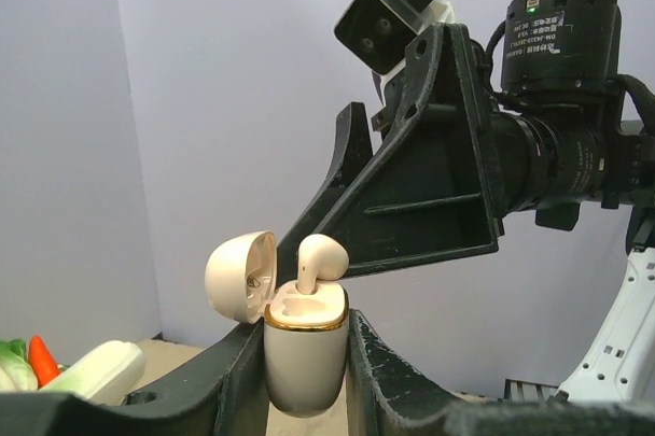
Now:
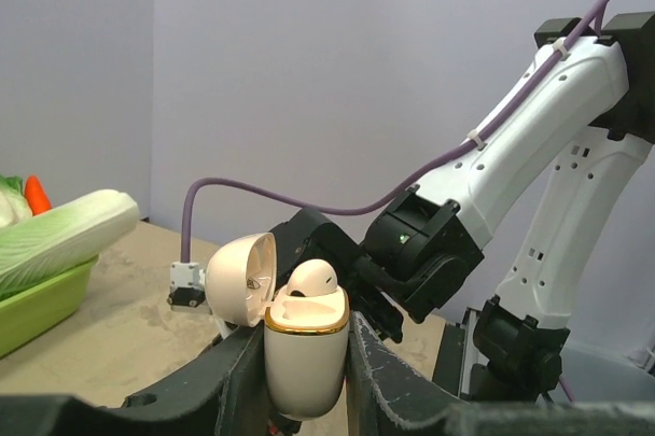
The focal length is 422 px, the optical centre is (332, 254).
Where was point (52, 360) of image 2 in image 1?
out of view
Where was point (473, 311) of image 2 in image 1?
[513, 382]
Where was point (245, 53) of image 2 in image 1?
[229, 162]
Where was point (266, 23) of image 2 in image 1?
[245, 130]
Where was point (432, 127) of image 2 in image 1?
hidden
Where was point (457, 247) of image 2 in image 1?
moved
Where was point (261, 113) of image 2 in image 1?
[255, 216]
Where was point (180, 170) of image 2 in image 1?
[185, 282]
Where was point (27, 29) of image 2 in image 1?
[17, 191]
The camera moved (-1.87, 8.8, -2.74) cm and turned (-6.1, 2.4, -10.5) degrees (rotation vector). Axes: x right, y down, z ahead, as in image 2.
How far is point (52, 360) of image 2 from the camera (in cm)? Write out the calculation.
In image 1: out of view, so can't triangulate
Estimated depth ≈ 46.9 cm
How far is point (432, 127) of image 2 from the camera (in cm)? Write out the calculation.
In image 1: hidden, so can't triangulate
Estimated depth ≈ 70.5 cm
